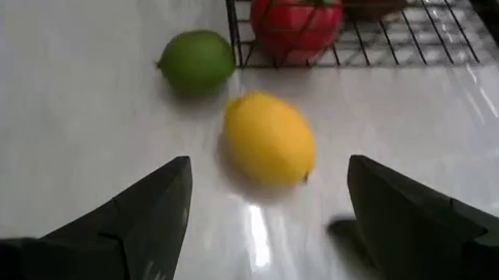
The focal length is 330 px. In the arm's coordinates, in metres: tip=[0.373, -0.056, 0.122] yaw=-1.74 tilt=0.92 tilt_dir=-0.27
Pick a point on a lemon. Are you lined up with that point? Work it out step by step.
Lemon: pixel (266, 138)
Spot straight below the gripper: (231, 246)
Offset right in the picture ≈ 0.017 m
Offset up in the picture ≈ 0.055 m
Picture right, in the arm's axes = (cos(yaw), sin(yaw)) = (cos(-1.74), sin(-1.74)) = (-0.168, -0.986)
Picture up, in the arm's axes = (-sin(yaw), cos(yaw)) = (0.986, -0.168)
Move = offset right × picture right + offset up × picture up = 0.017 × (-0.168, -0.986) + 0.055 × (0.986, -0.168) = (0.051, -0.026) m
Goal = tip + move = (0.373, -0.056) + (0.051, -0.026) = (0.424, -0.082) m
Distance to move = √(0.051² + (-0.026)²) = 0.057 m
Lined up (within 0.02 m)? 0.057 ≥ 0.02, so no
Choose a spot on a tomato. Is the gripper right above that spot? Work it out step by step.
Tomato: pixel (296, 14)
Spot straight below the gripper: (231, 246)
Offset right in the picture ≈ 0.039 m
Offset up in the picture ≈ 0.147 m
Picture right, in the arm's axes = (cos(yaw), sin(yaw)) = (cos(-1.74), sin(-1.74)) = (-0.168, -0.986)
Picture up, in the arm's axes = (-sin(yaw), cos(yaw)) = (0.986, -0.168)
Move = offset right × picture right + offset up × picture up = 0.039 × (-0.168, -0.986) + 0.147 × (0.986, -0.168) = (0.138, -0.063) m
Goal = tip + move = (0.373, -0.056) + (0.138, -0.063) = (0.511, -0.119) m
Distance to move = √(0.138² + (-0.063)²) = 0.152 m
Lined up (within 0.02 m)? 0.152 ≥ 0.02, so no
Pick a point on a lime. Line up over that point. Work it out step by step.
Lime: pixel (197, 63)
Spot straight below the gripper: (231, 246)
Offset right in the picture ≈ -0.030 m
Offset up in the picture ≈ 0.112 m
Picture right, in the arm's axes = (cos(yaw), sin(yaw)) = (cos(-1.74), sin(-1.74)) = (-0.168, -0.986)
Picture up, in the arm's axes = (-sin(yaw), cos(yaw)) = (0.986, -0.168)
Move = offset right × picture right + offset up × picture up = -0.030 × (-0.168, -0.986) + 0.112 × (0.986, -0.168) = (0.115, 0.011) m
Goal = tip + move = (0.373, -0.056) + (0.115, 0.011) = (0.488, -0.045) m
Distance to move = √(0.115² + 0.011²) = 0.116 m
Already lined up (within 0.02 m)? 0.116 ≥ 0.02, so no
